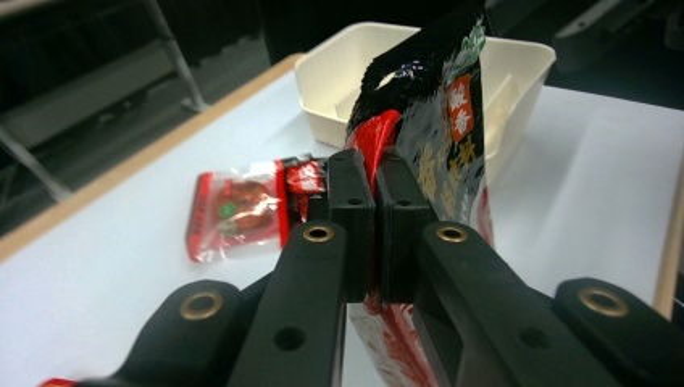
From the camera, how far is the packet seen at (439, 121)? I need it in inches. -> 5.4 inches
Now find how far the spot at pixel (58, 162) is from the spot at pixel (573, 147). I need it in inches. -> 84.2 inches
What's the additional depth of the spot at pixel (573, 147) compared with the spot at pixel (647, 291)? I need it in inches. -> 4.5 inches
